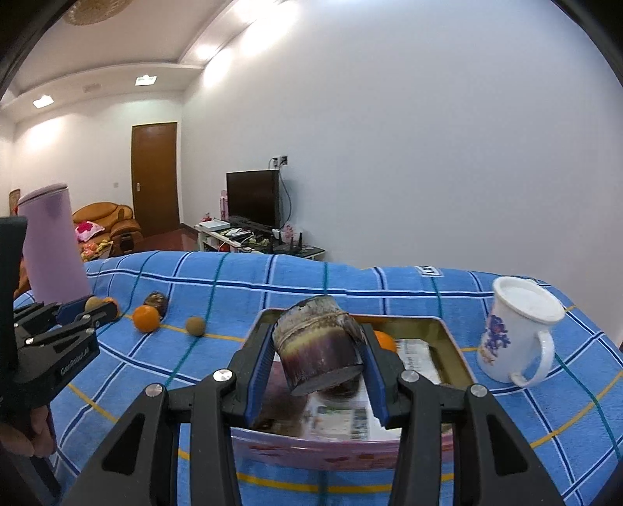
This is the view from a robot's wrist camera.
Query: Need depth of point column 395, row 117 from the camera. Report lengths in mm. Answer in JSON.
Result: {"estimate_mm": 1057}
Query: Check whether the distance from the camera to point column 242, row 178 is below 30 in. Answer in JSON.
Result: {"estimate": false}
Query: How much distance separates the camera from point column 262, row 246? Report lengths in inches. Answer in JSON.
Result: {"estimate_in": 63.7}
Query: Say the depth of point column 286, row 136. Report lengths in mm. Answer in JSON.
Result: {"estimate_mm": 1647}
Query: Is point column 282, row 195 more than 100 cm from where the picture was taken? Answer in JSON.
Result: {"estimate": true}
